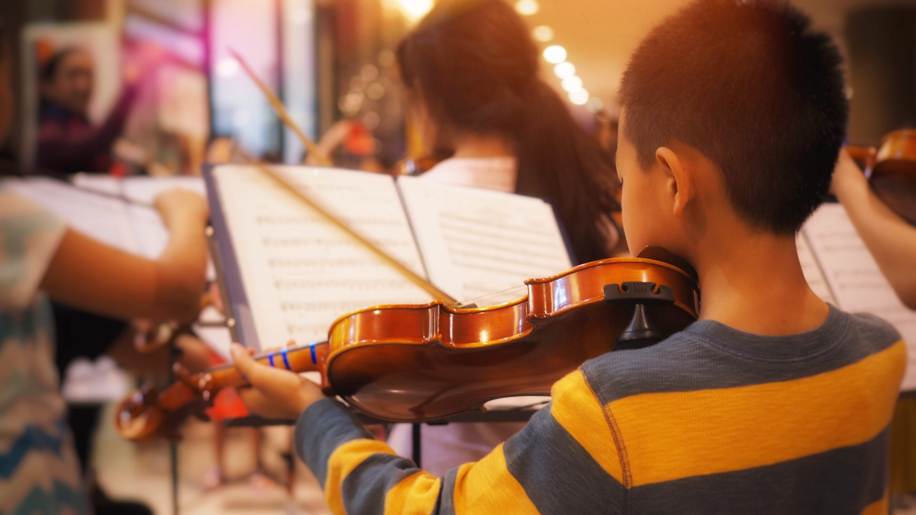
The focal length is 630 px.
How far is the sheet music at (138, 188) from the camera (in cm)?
111.5
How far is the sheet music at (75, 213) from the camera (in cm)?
105.8
